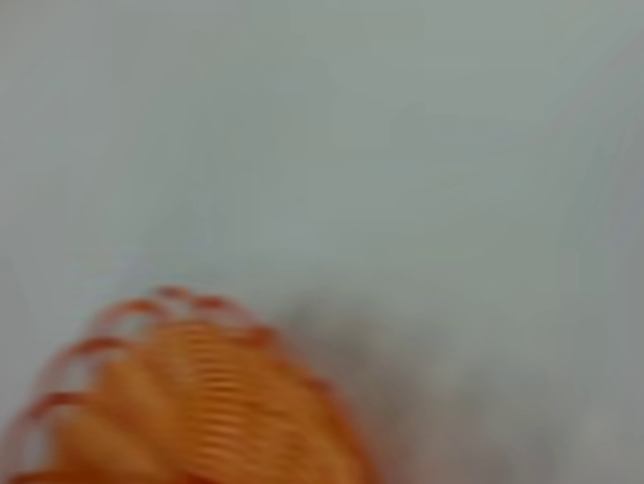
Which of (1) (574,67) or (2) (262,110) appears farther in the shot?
(2) (262,110)

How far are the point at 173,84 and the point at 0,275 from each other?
0.144 metres

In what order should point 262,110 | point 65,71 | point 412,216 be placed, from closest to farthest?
point 412,216
point 262,110
point 65,71

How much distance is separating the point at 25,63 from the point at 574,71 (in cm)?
45.2

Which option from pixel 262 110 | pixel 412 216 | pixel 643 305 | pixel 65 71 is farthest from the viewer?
pixel 65 71

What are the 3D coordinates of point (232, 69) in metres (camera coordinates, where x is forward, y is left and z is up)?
(0.559, 0.044, 0.086)

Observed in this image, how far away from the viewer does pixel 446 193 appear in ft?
1.345

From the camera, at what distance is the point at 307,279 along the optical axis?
44.0cm

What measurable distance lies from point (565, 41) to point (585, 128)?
0.043m

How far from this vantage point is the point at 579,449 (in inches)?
12.68

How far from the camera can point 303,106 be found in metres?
0.500

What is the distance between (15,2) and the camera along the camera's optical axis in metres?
0.803

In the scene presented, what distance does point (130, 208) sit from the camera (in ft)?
1.834

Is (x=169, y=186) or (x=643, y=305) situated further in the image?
(x=169, y=186)

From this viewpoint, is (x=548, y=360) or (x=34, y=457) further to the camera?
(x=34, y=457)

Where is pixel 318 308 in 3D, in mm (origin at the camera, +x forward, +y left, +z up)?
(428, 1, -26)

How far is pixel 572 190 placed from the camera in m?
0.369

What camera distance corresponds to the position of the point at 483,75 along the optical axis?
0.428 m

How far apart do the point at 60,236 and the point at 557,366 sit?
0.332 m

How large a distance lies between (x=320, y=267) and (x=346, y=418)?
0.258 ft

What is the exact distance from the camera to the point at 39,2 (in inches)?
30.40

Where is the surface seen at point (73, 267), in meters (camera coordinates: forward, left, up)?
(0.570, 0.126, -0.013)

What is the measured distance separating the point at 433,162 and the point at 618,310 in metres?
0.112
